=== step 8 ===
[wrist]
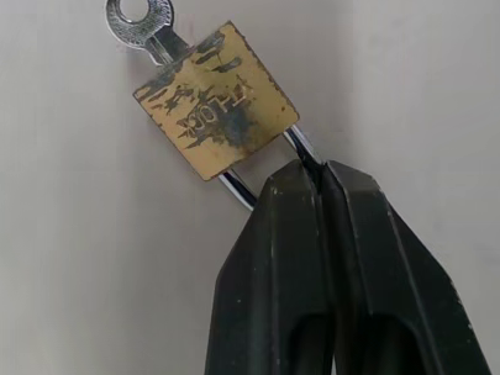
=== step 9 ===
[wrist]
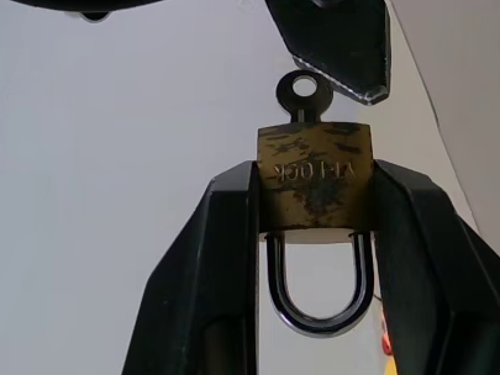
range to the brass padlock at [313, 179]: 3.6 in
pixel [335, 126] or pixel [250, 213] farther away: pixel [335, 126]
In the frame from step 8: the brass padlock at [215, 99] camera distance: 3.7 in
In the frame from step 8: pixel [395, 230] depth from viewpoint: 2.9 in
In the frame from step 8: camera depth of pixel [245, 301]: 2.6 in
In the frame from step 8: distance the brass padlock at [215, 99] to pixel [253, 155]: 0.7 in
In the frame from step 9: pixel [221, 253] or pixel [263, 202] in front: pixel [221, 253]
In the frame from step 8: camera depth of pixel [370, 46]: 4.2 in
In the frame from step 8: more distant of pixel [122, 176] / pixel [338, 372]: pixel [122, 176]
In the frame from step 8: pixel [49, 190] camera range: 4.1 in
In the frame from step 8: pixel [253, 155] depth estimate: 4.2 in
